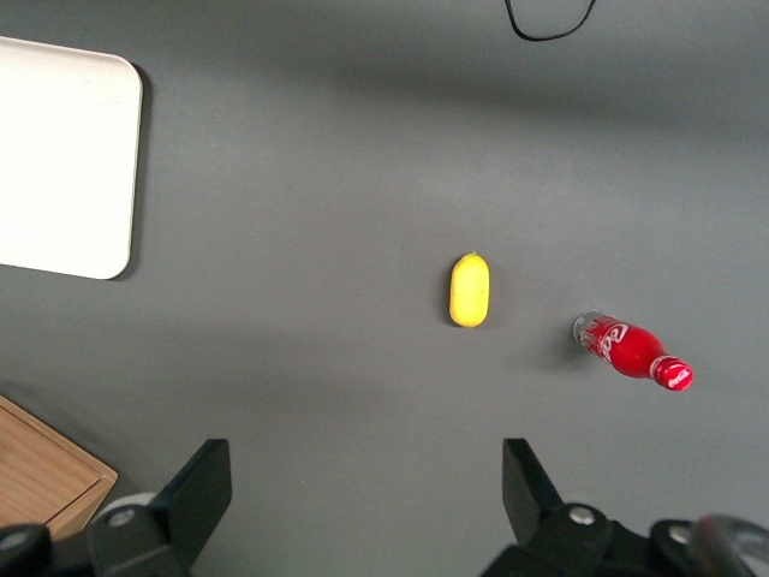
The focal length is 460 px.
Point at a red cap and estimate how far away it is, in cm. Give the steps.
Position in the image: (674, 375)
Edges: (663, 386), (681, 360)
Size in the image = sqrt((681 - 663)**2 + (386 - 360)**2) = 32 px
Physical size ~ 2.8 cm
Depth = focal length * physical size / size in the image = 460 * 2.8 / 32 = 40.2 cm
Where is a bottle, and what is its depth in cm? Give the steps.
Position in the image: (629, 348)
Edges: (623, 372), (644, 330)
Size in the image = sqrt((644 - 623)**2 + (372 - 330)**2) = 47 px
Physical size ~ 4.8 cm
Depth = focal length * physical size / size in the image = 460 * 4.8 / 47 = 47.0 cm
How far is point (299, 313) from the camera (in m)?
0.58
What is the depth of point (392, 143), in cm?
55.3
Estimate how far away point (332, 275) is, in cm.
57.4
